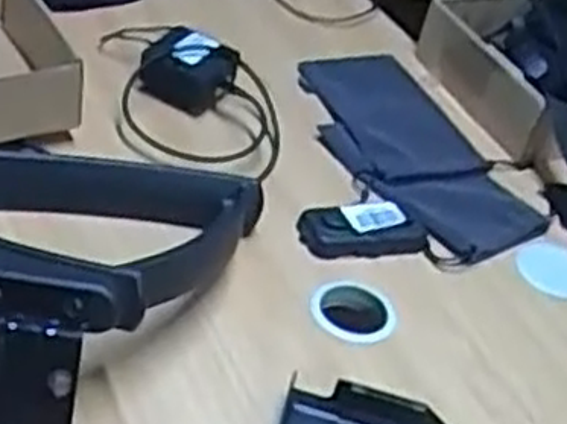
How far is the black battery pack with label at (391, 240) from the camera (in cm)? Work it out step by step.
Endpoints: (299, 240), (422, 227)
Physical size ≈ 10.6 cm
Size in pixels = √((422 - 299)² + (240 - 227)²) = 124 px
Focal length ≈ 1050 px
Depth = focal length × physical size / size in pixels = 1050 × 10.6 / 124 = 89.8 cm
